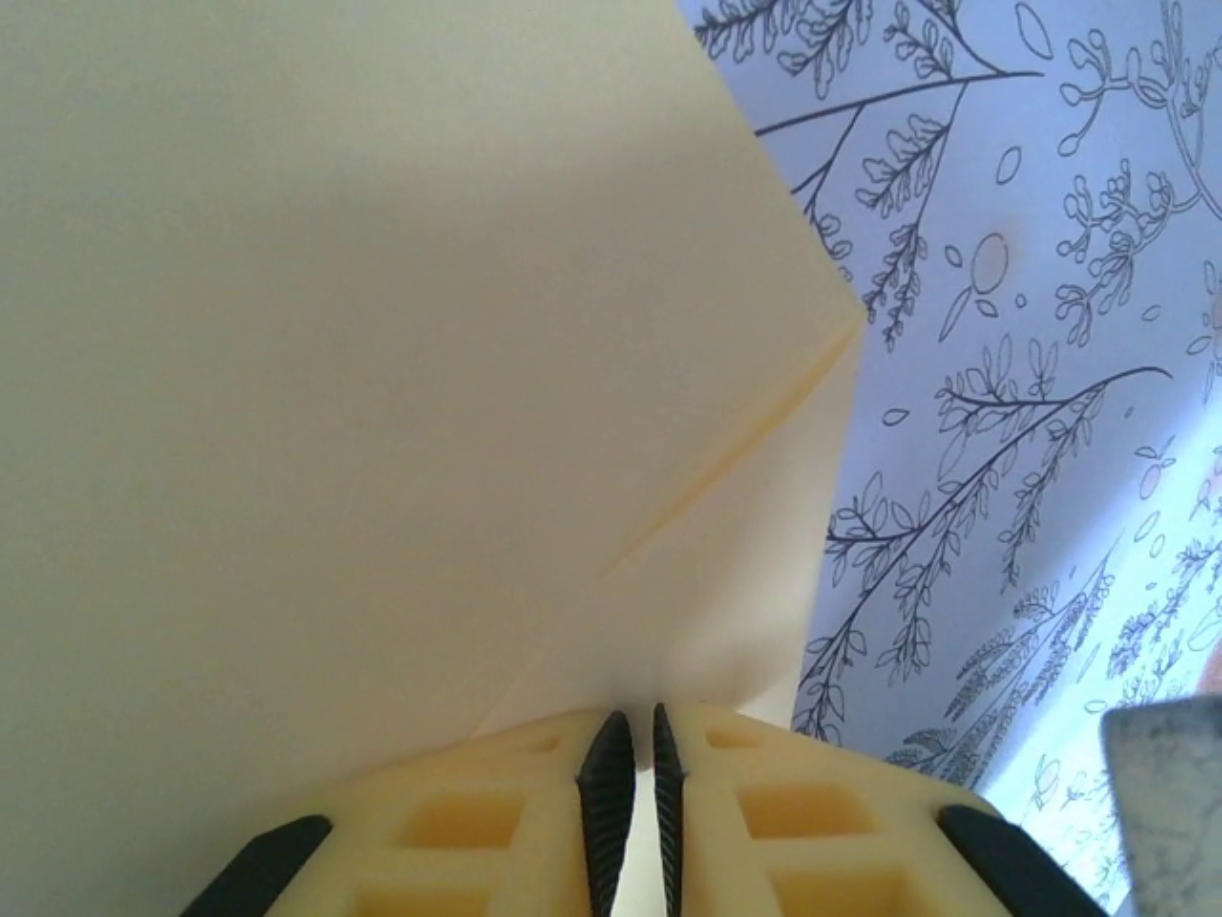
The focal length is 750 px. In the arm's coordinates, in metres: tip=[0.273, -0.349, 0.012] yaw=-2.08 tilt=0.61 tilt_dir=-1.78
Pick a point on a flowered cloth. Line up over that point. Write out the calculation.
Flowered cloth: at (1032, 383)
Spot straight below the gripper: (631, 732)
Error right in the picture ≈ 0.083 m
Error up in the picture ≈ 0.035 m
Picture right, in the arm's axes = (cos(yaw), sin(yaw)) = (cos(-2.08), sin(-2.08)) = (-0.487, -0.873)
Picture up, in the arm's axes = (-sin(yaw), cos(yaw)) = (0.873, -0.487)
Move = error right · picture right + error up · picture up = 0.083 · (-0.487, -0.873) + 0.035 · (0.873, -0.487) = (-0.010, -0.090) m
New position = tip + move = (0.273, -0.349) + (-0.010, -0.090) = (0.263, -0.439) m
Length of the move = √((-0.010)² + (-0.090)²) = 0.091 m
Lined up before the move (within 0.02 m)? 0.091 ≥ 0.02, so no
